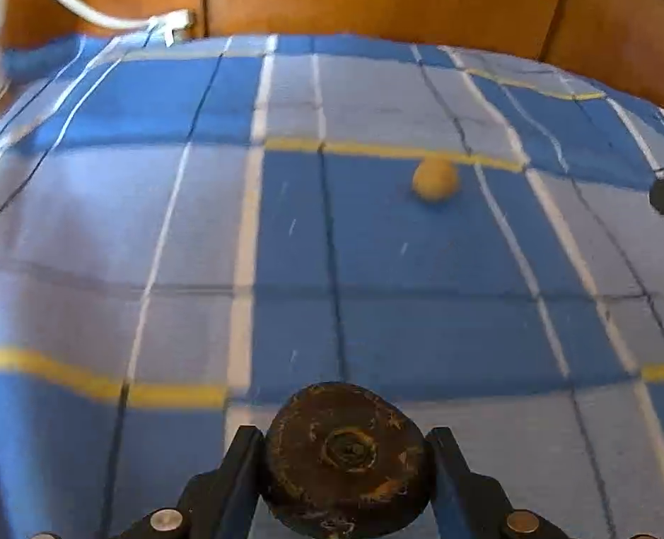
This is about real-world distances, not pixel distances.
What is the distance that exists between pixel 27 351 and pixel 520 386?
0.613 feet

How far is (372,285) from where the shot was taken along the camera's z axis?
18.4 cm

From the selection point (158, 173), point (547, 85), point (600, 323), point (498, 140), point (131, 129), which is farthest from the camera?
point (547, 85)

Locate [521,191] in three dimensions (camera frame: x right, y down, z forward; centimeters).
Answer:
(11.6, -5.1, 24.8)

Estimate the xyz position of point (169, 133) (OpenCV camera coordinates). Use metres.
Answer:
(-0.100, -0.086, 0.247)

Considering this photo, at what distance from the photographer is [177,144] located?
0.240 m

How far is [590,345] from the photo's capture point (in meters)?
0.173

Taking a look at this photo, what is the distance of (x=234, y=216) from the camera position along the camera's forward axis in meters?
0.205

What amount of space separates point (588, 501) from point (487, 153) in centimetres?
21.9

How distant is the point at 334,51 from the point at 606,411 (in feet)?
1.155

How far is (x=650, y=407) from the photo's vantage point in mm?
150

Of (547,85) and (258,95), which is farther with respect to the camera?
(547,85)

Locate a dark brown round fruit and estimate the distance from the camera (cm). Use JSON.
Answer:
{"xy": [346, 481], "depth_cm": 9.2}

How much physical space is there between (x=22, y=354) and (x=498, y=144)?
297mm

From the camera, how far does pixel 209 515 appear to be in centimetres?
7.1

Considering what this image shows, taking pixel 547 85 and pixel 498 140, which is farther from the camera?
pixel 547 85

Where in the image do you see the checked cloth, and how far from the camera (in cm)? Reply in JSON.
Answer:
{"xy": [417, 290], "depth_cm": 18.5}

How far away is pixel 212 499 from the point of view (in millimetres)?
76

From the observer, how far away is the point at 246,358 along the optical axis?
15.3cm
